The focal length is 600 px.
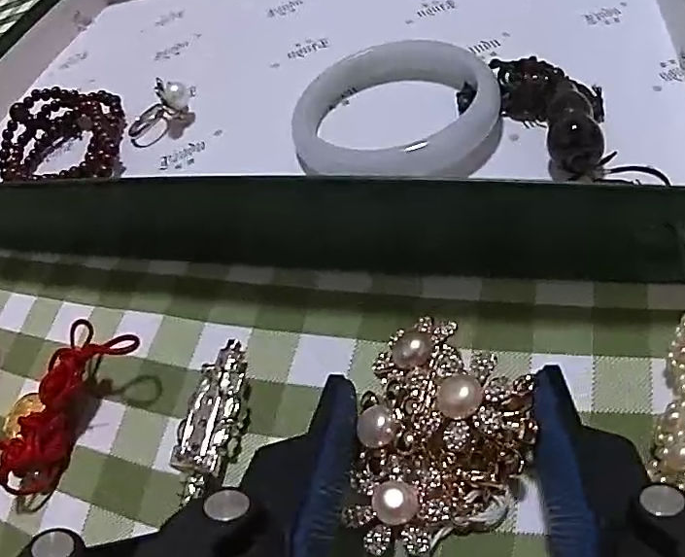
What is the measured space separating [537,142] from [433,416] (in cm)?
10.0

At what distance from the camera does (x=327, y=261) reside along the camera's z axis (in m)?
0.160

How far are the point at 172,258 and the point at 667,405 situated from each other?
143 millimetres

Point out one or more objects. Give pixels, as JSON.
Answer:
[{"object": "pearl ring", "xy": [163, 114]}, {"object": "pale bangle", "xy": [400, 108]}, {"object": "dark red bead bracelet", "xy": [61, 142]}]

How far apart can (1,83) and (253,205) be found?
0.730 ft

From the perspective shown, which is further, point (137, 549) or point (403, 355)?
point (403, 355)

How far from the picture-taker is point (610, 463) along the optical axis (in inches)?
3.20

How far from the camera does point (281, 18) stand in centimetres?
26.3

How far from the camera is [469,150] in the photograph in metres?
0.168

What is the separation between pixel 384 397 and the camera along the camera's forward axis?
13.5cm

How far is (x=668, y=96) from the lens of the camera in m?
0.175

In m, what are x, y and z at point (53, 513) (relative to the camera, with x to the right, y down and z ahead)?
(-0.077, 0.061, 0.134)

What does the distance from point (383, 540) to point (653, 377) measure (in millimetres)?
71

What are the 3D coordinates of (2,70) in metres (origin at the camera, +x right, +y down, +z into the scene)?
(-0.188, -0.106, 0.269)

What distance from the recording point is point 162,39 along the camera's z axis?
27.9 cm

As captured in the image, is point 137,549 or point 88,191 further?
point 88,191

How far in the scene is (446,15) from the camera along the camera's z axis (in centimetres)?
23.4

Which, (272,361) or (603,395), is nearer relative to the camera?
(603,395)
